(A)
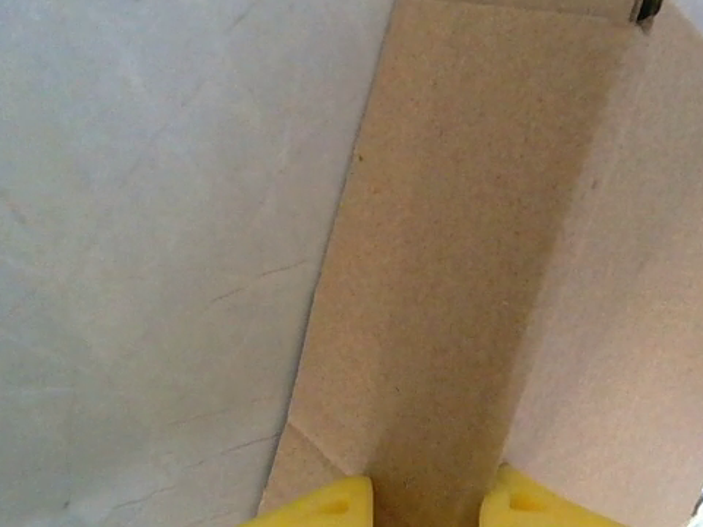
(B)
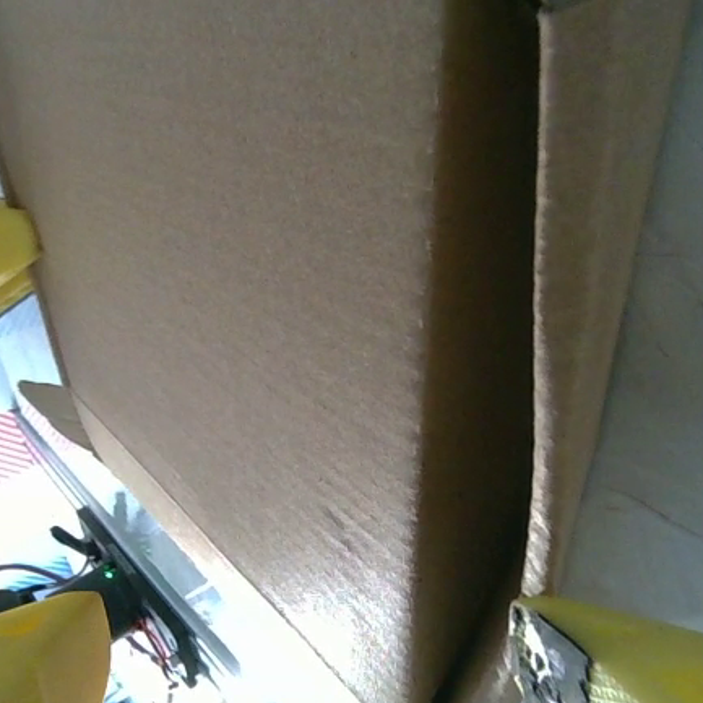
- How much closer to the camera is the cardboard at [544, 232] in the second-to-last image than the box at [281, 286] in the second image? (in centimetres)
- 6.6 centimeters.
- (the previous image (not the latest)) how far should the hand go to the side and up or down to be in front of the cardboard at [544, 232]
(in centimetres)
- 1.4 centimeters right, 4.9 centimeters up.
